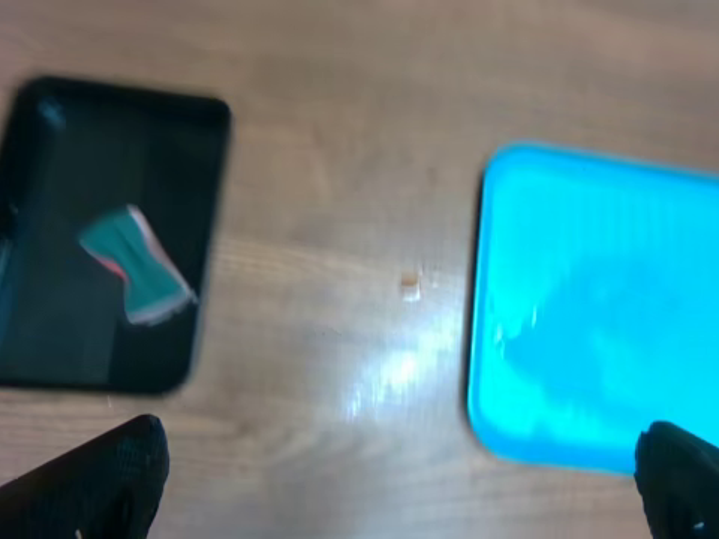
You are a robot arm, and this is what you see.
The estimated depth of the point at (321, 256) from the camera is 46.4 centimetres.
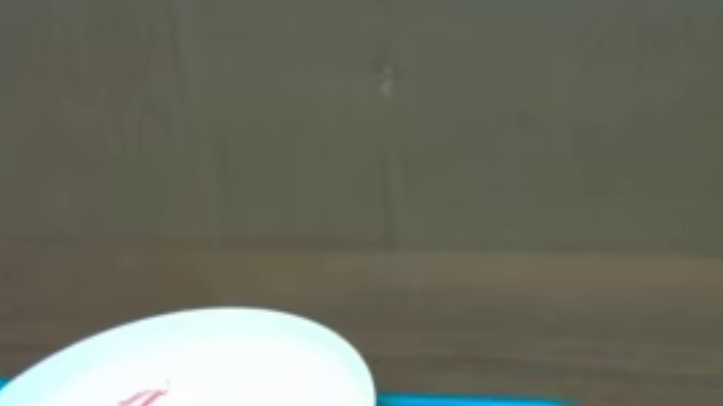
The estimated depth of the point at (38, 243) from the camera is 72.6 centimetres.
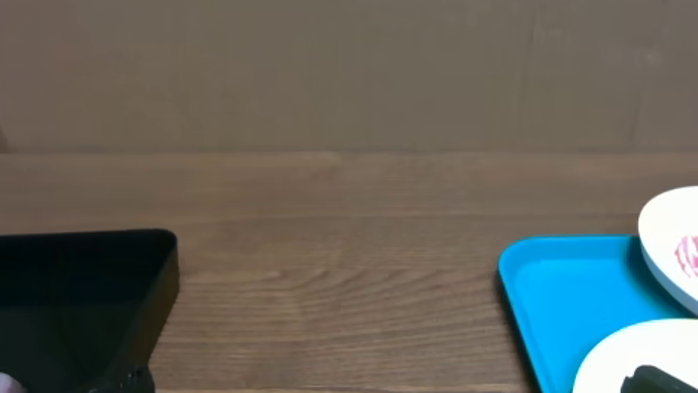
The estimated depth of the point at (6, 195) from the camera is 55.6 centimetres.
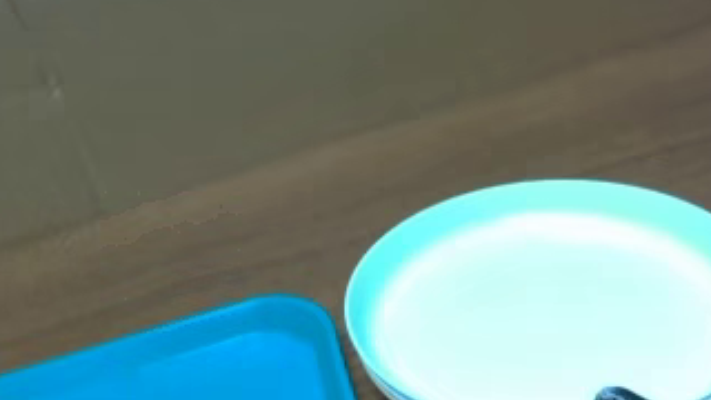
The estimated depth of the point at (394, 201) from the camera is 50.9 centimetres.
